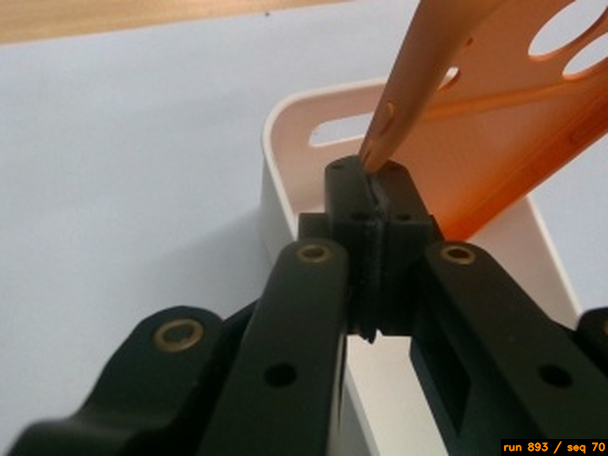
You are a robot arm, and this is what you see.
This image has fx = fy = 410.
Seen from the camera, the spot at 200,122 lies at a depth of 242 millimeters.
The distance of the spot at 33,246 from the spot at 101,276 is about 35 millimeters.
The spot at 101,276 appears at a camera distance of 212 millimeters.
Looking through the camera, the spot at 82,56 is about 242 millimeters away.
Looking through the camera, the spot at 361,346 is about 220 millimeters away.
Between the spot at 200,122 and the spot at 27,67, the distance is 95 millimeters.
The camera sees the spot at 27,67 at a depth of 235 millimeters.
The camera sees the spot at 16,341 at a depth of 199 millimeters.
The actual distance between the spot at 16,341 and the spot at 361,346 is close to 165 millimeters.
